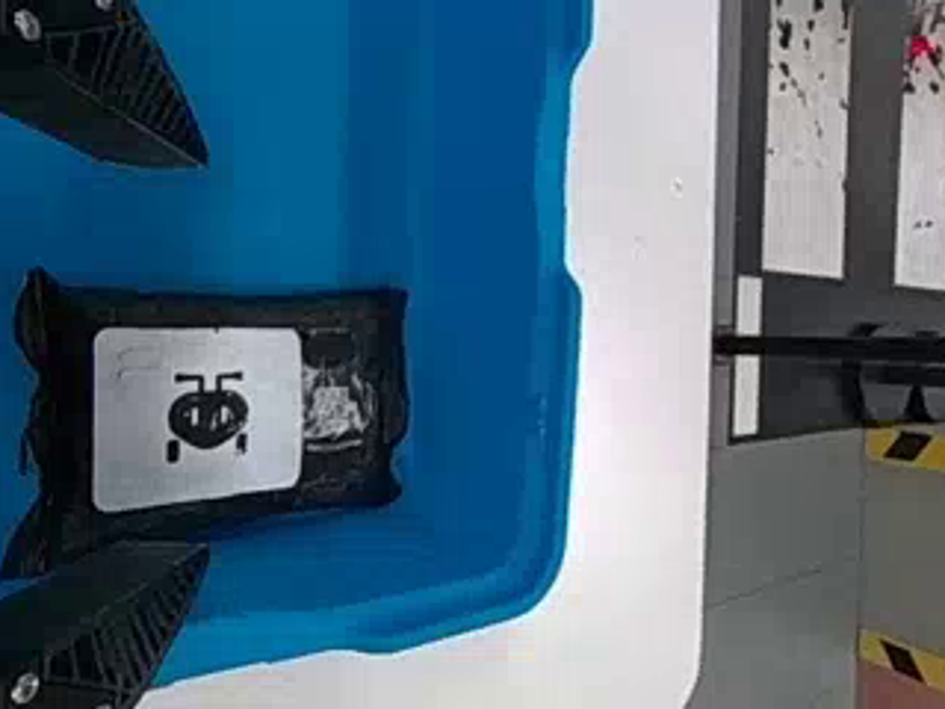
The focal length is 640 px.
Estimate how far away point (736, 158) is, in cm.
161.6
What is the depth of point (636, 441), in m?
0.36
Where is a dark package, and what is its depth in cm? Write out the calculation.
Position in the image: (220, 406)
Edges: (27, 424), (393, 445)
Size in the image = √((393 - 27)² + (445 - 424)²) = 367 px
Physical size ≈ 12.9 cm
Depth = focal length × physical size / size in the image = 640 × 12.9 / 367 = 22.5 cm
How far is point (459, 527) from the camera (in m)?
0.25
